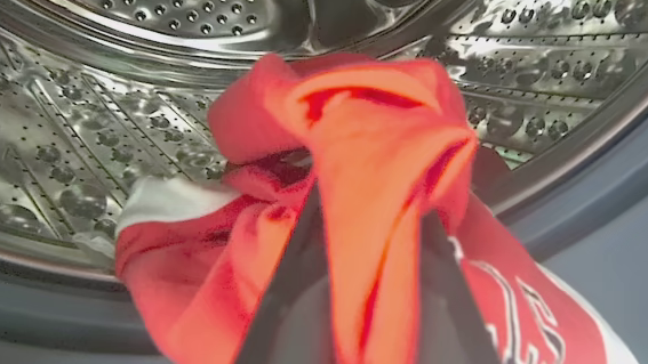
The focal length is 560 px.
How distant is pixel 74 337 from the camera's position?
0.655 feet

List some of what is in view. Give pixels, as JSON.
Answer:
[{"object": "red clothes", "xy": [361, 143]}]

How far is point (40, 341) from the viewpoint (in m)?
0.191

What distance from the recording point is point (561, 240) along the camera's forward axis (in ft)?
0.737

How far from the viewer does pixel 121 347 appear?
0.206m

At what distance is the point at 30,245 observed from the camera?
0.214 metres

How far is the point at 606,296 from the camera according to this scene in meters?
0.197
